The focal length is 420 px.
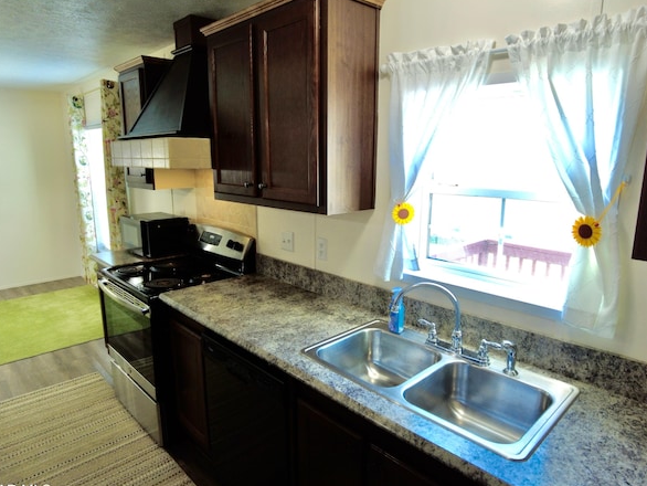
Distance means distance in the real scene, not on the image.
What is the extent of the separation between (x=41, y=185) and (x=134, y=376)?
166 inches

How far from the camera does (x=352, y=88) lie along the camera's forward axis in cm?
173

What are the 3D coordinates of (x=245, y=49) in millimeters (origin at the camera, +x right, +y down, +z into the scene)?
(-361, -900, 1982)

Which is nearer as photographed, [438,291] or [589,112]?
[589,112]

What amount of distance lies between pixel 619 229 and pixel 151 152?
2.39 meters

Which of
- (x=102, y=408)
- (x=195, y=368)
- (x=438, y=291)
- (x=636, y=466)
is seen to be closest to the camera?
(x=636, y=466)

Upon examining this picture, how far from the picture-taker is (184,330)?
6.84 ft

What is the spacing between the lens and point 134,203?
14.0ft

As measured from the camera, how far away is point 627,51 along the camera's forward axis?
1169 millimetres

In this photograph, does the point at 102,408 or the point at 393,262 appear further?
the point at 102,408

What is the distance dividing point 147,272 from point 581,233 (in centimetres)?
238

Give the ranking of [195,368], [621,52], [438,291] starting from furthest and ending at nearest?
1. [195,368]
2. [438,291]
3. [621,52]

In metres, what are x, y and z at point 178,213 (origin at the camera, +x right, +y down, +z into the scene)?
(-1.20, -0.24, 3.52)

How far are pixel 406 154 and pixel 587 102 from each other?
0.66 meters

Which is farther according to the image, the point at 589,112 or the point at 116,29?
the point at 116,29

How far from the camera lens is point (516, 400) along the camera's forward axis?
4.50 feet

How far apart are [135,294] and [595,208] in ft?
7.09

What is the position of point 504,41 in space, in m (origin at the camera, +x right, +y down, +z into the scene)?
(0.61, -0.68, 1.43)

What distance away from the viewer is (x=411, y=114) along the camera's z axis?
170cm

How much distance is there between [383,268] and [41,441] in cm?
231

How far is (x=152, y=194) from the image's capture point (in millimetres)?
3898

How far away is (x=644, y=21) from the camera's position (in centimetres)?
113

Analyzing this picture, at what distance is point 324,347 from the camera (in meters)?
1.59
